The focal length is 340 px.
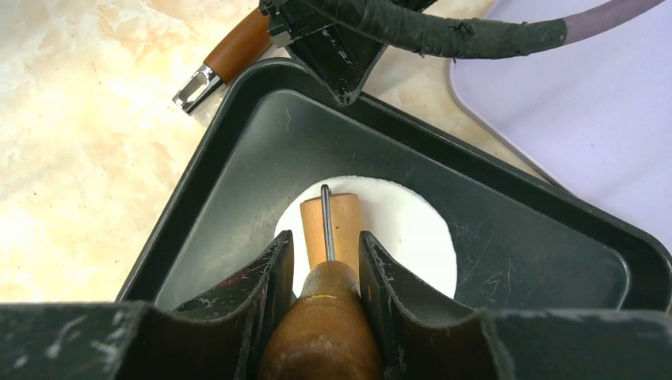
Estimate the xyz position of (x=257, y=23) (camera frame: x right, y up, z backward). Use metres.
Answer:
(-0.057, 0.123, -0.248)

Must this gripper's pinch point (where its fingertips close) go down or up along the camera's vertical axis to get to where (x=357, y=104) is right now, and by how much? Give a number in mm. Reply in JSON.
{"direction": "up", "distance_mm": 85}

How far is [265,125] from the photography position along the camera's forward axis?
26.5 centimetres

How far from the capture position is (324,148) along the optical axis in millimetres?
263

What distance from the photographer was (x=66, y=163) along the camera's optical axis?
264 millimetres

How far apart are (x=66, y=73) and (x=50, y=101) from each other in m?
0.026

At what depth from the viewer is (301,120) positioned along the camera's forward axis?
0.264 metres

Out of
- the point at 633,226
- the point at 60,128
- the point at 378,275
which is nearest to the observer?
the point at 378,275

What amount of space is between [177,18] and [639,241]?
38.6 centimetres

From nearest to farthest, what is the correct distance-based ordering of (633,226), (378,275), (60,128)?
(378,275), (633,226), (60,128)

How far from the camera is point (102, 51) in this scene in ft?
0.881

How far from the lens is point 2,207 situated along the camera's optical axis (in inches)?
10.32

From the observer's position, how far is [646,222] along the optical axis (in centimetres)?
25.8

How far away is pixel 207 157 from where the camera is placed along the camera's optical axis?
24.7 centimetres

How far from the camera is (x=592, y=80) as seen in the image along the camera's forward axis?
0.265 metres

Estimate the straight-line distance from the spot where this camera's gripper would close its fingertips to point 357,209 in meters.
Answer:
0.078

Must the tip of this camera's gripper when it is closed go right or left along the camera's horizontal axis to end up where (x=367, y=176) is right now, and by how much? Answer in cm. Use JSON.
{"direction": "right", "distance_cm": 2.8}

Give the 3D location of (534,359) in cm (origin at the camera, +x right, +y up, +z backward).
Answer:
(1.8, -1.5, -3.1)

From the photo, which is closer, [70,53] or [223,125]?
[223,125]

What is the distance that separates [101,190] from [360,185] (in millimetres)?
199

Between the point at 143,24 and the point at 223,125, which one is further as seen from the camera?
the point at 143,24

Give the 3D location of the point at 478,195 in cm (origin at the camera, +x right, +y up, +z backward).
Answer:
(10.8, -0.3, -26.0)

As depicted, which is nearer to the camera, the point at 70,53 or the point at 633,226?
the point at 633,226

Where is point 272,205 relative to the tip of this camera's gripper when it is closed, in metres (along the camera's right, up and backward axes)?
(-0.044, 0.011, -0.111)

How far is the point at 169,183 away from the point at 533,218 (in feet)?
0.920

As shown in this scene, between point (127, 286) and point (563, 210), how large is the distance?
31.6 centimetres

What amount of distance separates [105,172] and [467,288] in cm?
29.0
